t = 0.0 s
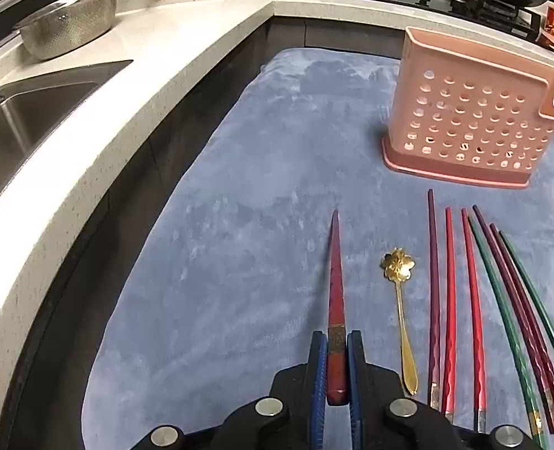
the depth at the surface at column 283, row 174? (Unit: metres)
Approximately 0.358 m.
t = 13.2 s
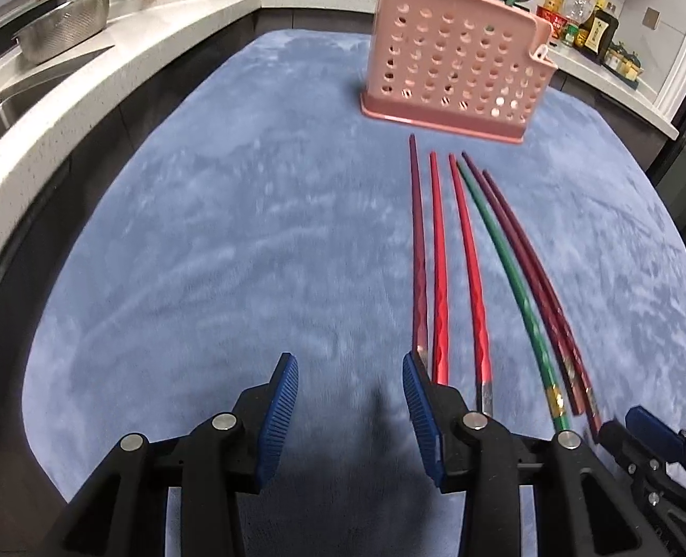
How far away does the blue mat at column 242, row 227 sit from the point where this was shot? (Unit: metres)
Approximately 0.208 m.
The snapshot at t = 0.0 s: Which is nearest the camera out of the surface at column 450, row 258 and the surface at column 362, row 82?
The surface at column 450, row 258.
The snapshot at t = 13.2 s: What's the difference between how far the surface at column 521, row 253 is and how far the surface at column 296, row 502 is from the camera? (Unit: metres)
Approximately 0.087 m.
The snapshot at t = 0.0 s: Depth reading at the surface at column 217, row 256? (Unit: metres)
Approximately 0.297 m.
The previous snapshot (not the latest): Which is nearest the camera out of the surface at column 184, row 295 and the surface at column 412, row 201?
The surface at column 184, row 295.
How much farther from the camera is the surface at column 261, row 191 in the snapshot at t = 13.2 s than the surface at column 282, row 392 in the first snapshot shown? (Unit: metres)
0.147 m.
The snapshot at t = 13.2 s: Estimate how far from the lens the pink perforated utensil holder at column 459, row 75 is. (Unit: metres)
Approximately 0.240 m.
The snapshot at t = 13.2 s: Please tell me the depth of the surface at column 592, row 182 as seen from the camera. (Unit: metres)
Approximately 0.291 m.
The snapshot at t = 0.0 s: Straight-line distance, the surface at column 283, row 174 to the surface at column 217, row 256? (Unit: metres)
Approximately 0.117 m.
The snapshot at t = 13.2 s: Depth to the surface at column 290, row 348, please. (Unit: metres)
Approximately 0.169 m.
